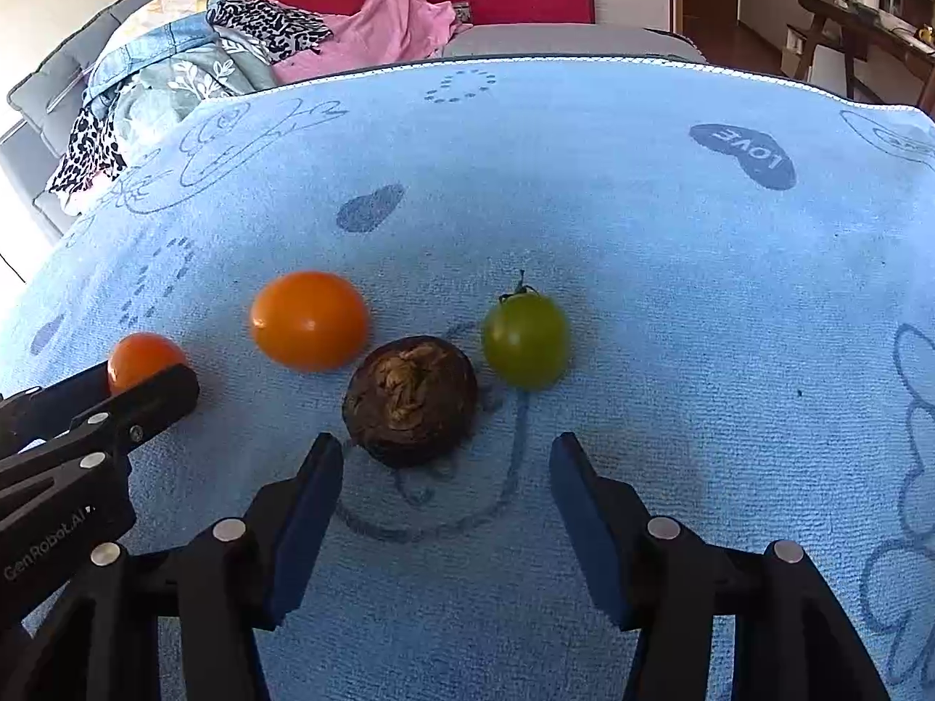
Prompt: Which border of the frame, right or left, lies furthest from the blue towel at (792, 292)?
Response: left

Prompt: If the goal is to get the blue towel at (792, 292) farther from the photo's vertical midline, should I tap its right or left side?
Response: left

